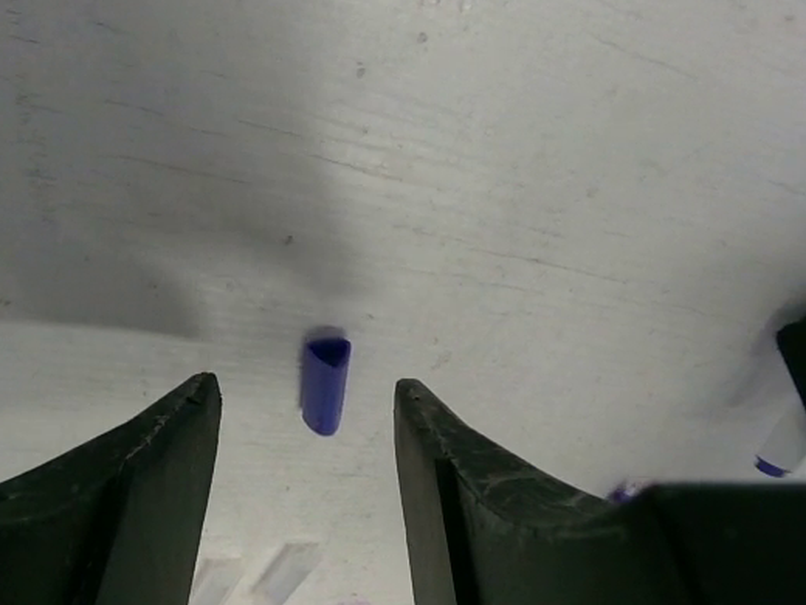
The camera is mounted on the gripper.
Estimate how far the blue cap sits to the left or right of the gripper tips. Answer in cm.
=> Right 0.5 centimeters
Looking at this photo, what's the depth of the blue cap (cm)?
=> 17.1 centimeters
